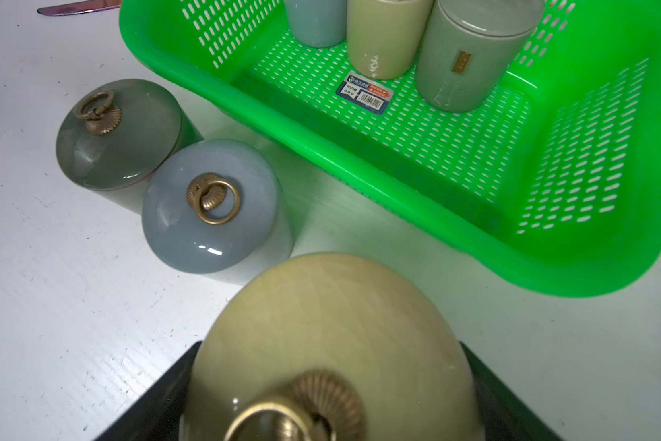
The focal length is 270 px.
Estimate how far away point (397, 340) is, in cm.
7.1
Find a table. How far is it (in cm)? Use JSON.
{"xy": [22, 296], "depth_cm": 22.4}
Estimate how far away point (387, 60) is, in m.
0.270
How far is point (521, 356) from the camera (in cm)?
20.6
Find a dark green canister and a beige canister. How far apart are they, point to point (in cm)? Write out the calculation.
Dark green canister: pixel (118, 137), depth ≈ 16.7 cm
Beige canister: pixel (328, 320), depth ≈ 7.3 cm
Offset in the image plane ≈ 14.4 cm
Depth offset = 16.7 − 7.3 = 9.4 cm
Total distance = √(offset in the image plane² + depth offset²) = √(14.4² + 9.4²) = 17.2 cm
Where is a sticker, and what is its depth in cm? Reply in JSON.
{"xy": [370, 92], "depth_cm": 28.7}
